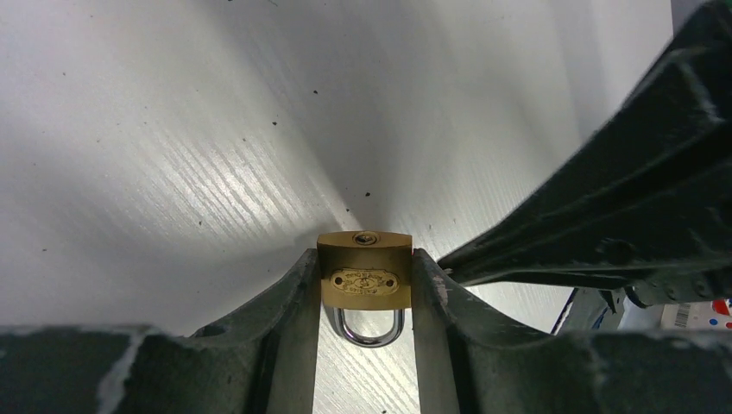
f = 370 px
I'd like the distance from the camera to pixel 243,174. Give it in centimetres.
Roughly 13 cm
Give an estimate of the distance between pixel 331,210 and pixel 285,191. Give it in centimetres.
Roughly 2 cm
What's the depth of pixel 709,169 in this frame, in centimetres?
Roughly 9 cm
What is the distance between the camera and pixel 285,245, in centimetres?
Roughly 15 cm
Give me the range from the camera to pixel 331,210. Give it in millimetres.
Roughly 159 mm
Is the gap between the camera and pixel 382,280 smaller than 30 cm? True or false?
True
